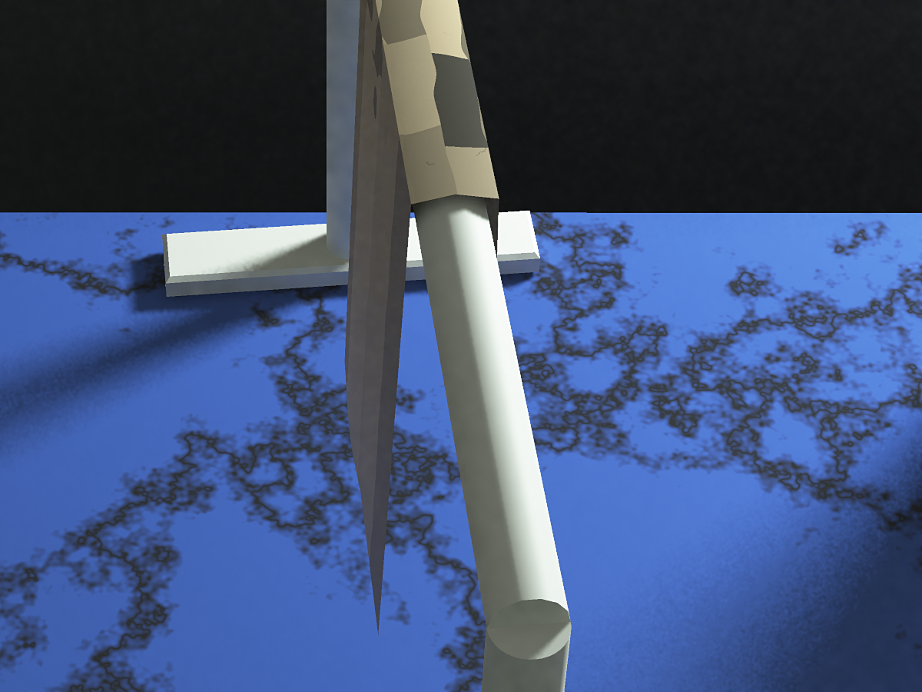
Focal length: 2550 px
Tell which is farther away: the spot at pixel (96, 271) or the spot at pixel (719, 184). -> the spot at pixel (719, 184)
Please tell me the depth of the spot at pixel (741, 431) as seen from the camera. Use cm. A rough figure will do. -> around 104 cm
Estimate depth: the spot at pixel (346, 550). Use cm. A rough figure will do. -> around 99 cm
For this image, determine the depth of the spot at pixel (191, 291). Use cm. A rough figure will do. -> around 108 cm
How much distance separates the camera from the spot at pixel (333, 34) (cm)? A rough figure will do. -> around 100 cm
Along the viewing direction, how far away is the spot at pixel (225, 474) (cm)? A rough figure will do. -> around 102 cm
